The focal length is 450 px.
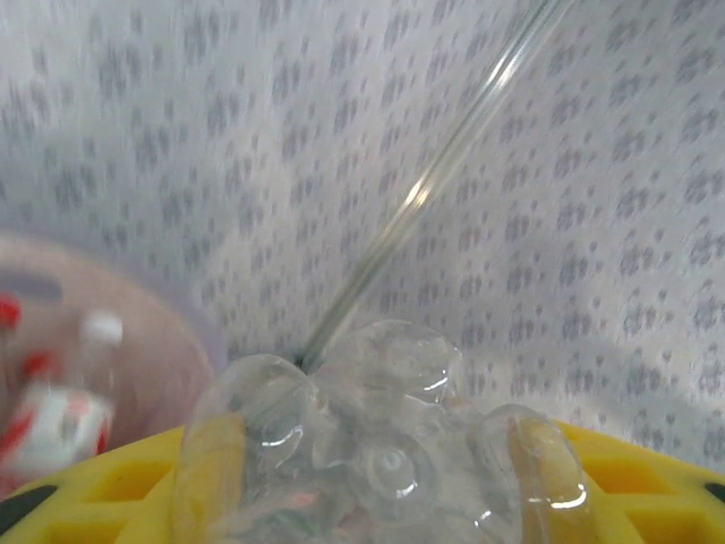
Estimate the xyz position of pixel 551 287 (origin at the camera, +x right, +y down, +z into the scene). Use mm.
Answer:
(296, 24, 716)

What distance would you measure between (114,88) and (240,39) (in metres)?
0.137

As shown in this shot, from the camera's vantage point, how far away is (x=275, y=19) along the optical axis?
1.564ft

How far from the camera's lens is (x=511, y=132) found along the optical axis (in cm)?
76.5

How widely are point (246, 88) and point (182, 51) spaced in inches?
3.24

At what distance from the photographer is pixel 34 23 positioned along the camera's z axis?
0.355m

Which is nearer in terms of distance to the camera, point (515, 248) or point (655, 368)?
point (655, 368)

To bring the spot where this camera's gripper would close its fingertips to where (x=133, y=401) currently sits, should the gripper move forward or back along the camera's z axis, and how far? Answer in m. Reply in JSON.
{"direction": "forward", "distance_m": 0.303}

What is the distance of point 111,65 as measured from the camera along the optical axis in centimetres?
40.7

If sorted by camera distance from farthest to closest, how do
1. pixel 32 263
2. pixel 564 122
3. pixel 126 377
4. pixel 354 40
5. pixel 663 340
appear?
pixel 564 122, pixel 663 340, pixel 354 40, pixel 126 377, pixel 32 263

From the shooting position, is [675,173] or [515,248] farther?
[515,248]

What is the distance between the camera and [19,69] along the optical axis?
36.8 centimetres

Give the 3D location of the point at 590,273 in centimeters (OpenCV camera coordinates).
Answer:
(34.4, 0.2, 68.4)

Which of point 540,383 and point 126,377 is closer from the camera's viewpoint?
point 126,377

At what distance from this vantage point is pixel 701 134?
2.005 ft

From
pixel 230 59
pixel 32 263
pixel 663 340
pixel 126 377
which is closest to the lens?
pixel 32 263

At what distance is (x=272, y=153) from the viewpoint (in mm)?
590

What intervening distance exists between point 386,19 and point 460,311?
48.2 centimetres

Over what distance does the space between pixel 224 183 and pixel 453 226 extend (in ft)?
1.389

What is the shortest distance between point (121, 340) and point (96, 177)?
0.187 m

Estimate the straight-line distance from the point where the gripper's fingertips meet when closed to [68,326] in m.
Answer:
0.401

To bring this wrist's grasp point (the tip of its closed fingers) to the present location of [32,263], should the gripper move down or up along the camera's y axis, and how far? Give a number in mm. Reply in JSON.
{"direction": "up", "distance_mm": 42}

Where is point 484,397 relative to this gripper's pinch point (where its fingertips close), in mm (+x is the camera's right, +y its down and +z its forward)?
(200, 181, 678)

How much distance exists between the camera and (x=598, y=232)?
68.1cm

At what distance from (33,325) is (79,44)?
248mm

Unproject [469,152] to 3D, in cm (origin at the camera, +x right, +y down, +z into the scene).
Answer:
(18.5, -21.9, 80.8)

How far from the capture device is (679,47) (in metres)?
0.631
